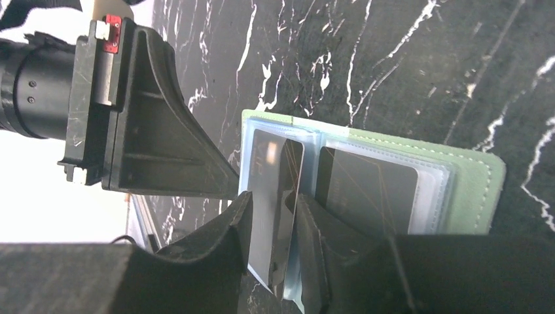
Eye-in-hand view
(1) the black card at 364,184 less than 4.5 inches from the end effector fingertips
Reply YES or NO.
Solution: YES.
